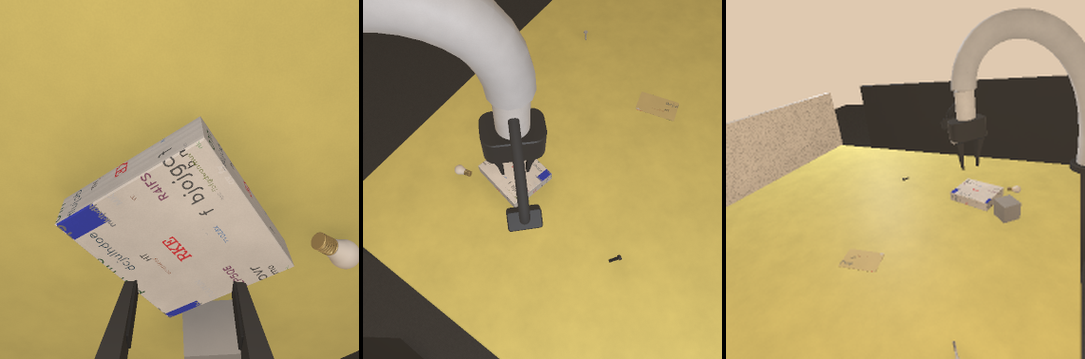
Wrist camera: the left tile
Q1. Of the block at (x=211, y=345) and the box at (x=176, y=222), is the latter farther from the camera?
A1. No

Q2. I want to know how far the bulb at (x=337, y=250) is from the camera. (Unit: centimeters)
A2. 21.3 centimeters

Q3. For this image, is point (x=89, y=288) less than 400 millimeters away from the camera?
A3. Yes

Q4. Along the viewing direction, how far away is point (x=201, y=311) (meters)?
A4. 0.257 meters

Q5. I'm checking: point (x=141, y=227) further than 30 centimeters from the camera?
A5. No

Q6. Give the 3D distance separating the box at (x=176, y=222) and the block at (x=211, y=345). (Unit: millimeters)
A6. 108 millimeters

